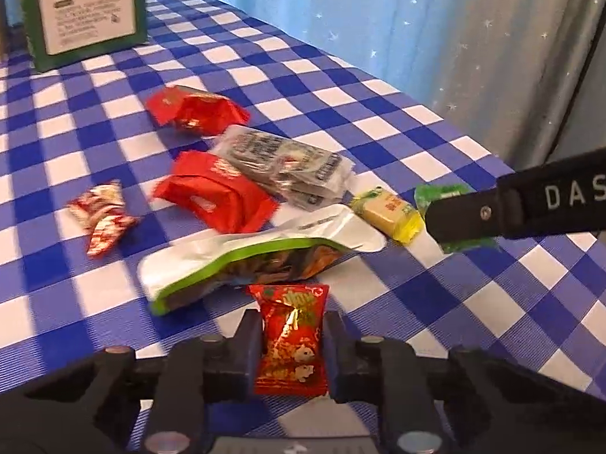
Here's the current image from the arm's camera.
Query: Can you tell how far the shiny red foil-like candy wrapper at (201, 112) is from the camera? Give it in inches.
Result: 11.3
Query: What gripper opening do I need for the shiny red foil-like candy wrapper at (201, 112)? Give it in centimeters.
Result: 2.8
